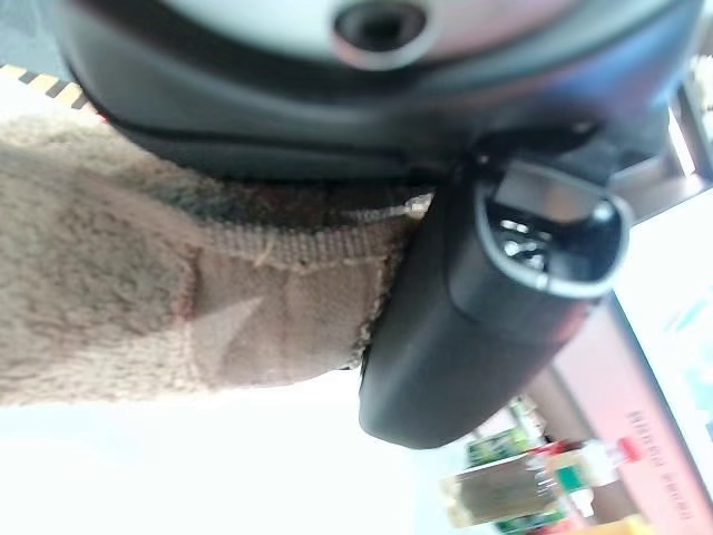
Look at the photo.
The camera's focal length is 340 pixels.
> the depth at pixel 389,312, in centimeters?
around 7.6 cm
> closer one? pixel 157,477 / pixel 179,314
pixel 179,314
> What's the camera's distance to pixel 140,200, in centimeters?
around 6.6 cm
> Would pixel 126,30 be more than 7 cm from the camera in this shot? Answer yes or no.
no
